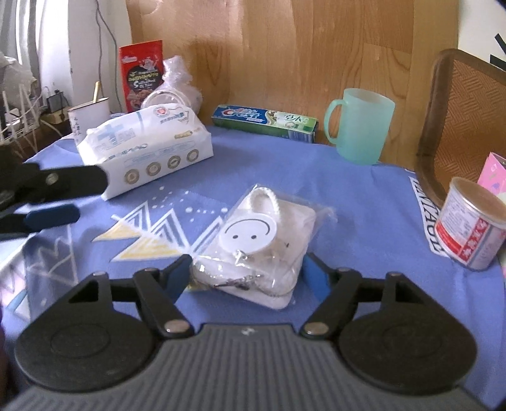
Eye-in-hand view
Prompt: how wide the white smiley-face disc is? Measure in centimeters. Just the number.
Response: 3.6

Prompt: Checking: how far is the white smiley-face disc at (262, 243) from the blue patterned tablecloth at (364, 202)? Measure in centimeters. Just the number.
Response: 14.5

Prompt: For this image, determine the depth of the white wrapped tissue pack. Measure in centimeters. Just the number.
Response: 23.5

